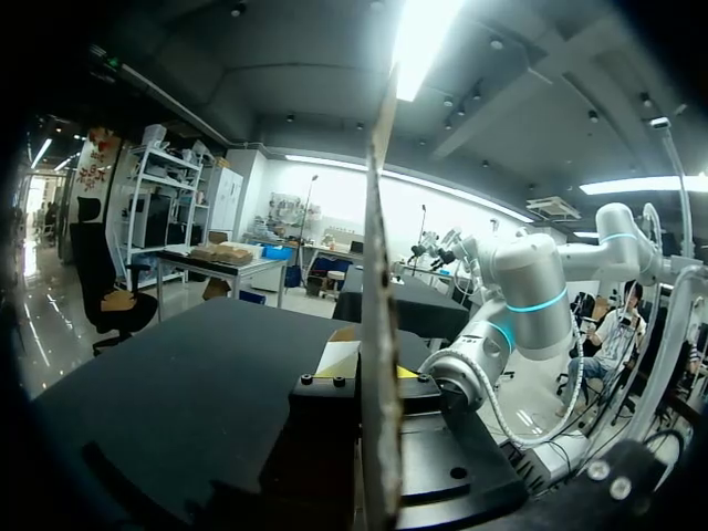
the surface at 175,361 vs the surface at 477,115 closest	surface at 175,361
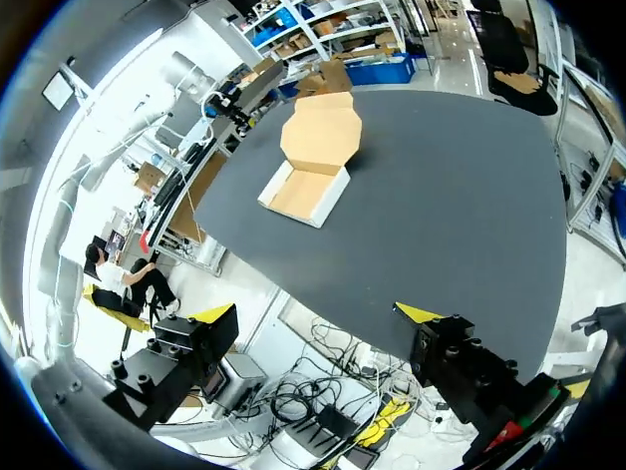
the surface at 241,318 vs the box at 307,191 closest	box at 307,191
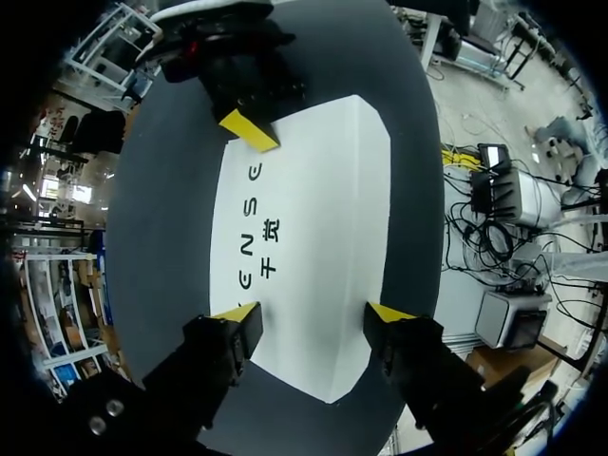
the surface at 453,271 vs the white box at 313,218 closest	white box at 313,218
